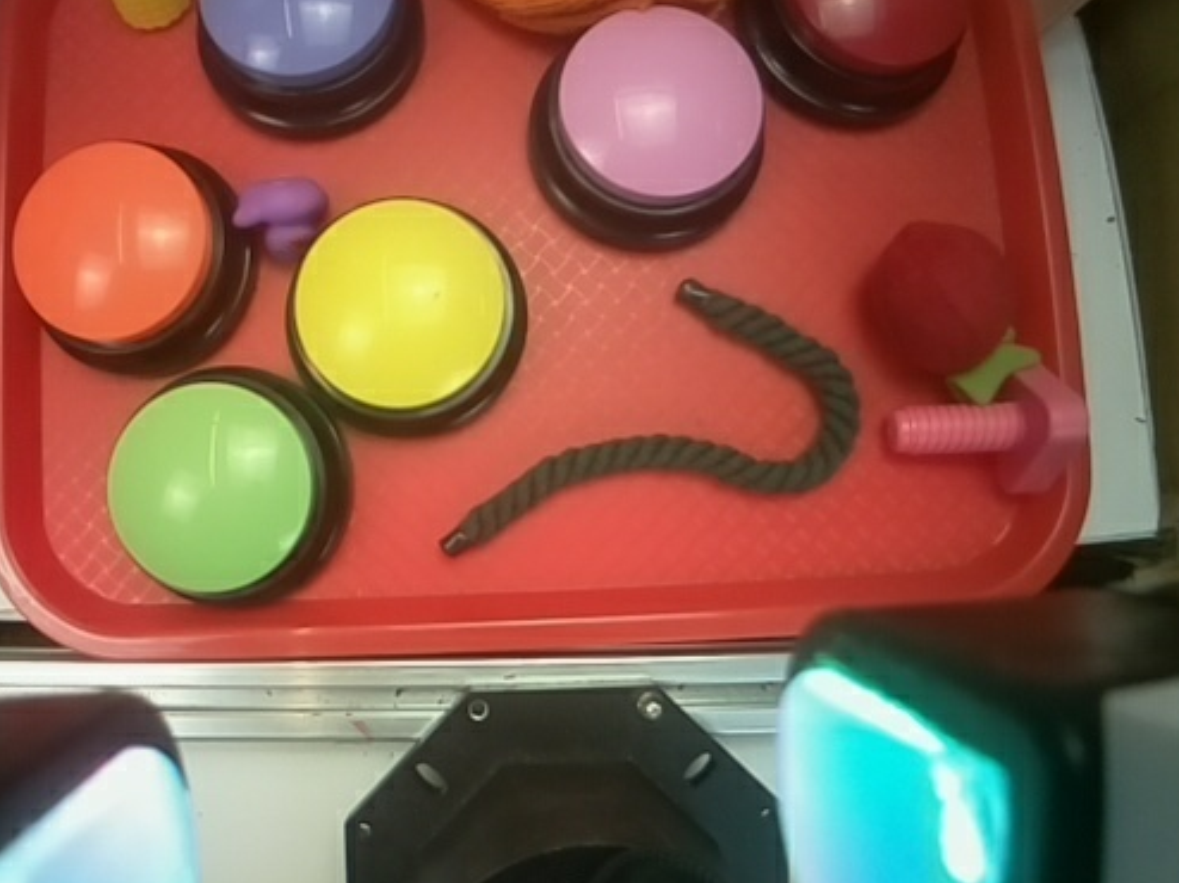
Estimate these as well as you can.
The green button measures 7 cm across.
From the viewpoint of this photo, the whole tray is 30 cm away.
